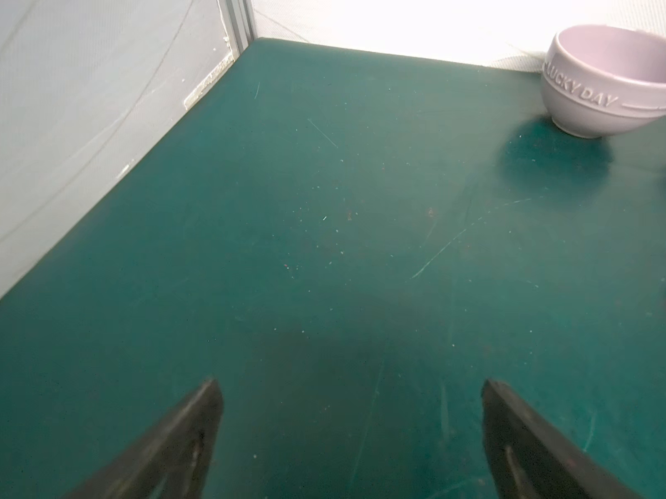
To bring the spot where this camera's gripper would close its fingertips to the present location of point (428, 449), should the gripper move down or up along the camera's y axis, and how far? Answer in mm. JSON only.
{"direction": "down", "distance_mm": 40}

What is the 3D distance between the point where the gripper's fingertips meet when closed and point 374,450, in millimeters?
56

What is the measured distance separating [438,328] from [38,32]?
13.31 inches

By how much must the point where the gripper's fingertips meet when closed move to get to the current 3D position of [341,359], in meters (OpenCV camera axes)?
(-0.002, 0.009, 0.059)

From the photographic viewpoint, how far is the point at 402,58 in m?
0.374

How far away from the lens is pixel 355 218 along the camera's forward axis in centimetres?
21.2

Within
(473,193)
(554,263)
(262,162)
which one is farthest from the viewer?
(262,162)

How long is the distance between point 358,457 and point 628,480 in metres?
0.122

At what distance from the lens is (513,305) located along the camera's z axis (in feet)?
0.547

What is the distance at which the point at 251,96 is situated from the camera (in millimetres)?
321

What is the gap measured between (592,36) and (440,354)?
351 mm

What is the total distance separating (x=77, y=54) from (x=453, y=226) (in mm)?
327

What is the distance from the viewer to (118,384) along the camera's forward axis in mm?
157

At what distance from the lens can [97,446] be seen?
0.143 meters

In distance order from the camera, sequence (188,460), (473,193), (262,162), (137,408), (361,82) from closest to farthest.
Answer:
(188,460)
(137,408)
(473,193)
(262,162)
(361,82)

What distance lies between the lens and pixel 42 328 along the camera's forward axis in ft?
0.583

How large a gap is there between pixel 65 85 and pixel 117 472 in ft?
0.953

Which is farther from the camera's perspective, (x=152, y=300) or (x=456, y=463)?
(x=152, y=300)

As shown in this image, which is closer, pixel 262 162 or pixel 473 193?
pixel 473 193

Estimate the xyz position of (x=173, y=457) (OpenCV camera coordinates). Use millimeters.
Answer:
(-42, 51, 79)

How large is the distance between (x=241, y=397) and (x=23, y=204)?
8.78 inches

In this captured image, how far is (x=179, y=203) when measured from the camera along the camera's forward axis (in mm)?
230

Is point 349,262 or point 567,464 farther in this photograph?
point 349,262

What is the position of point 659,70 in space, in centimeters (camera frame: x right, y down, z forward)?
(30.6, -15.6, 23.4)

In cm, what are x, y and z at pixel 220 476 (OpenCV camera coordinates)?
(-4.9, 9.5, 13.2)

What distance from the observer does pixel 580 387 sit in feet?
0.460

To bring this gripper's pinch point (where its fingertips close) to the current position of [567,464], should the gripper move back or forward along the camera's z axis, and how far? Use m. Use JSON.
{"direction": "back", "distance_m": 0.038}
